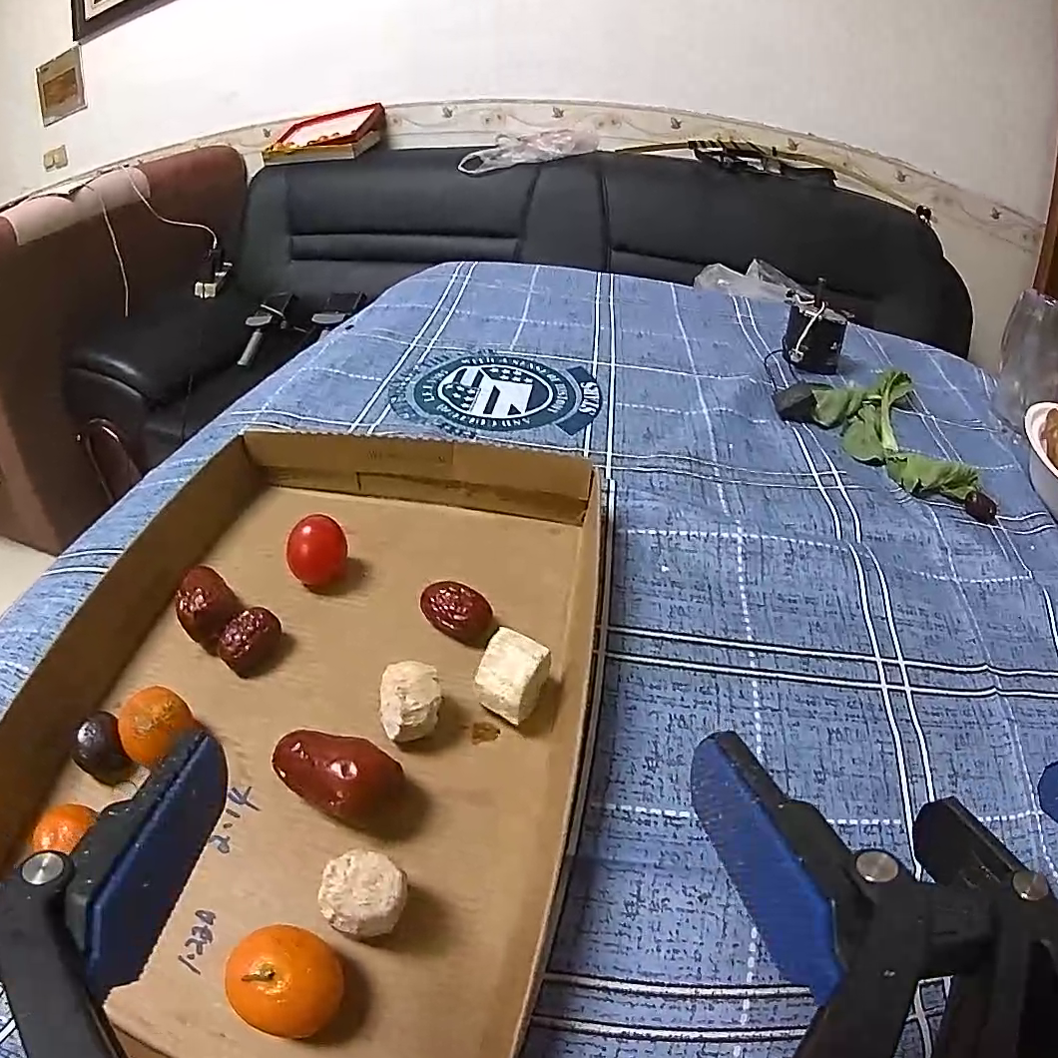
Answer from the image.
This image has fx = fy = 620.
[request] From the camera's point of view, which is nearer: the cherry tomato or the cardboard tray?
[reply] The cardboard tray
[request] the cherry tomato how wide
Answer in millimetres. No need to be exact.
[reply] 28 millimetres
